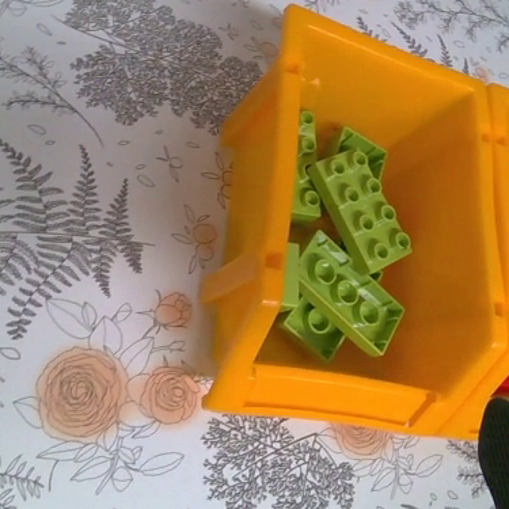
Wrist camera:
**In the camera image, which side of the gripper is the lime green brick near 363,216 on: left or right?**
Right

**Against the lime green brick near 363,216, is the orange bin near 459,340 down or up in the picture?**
Down

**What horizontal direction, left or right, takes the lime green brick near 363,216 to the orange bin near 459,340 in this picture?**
Right

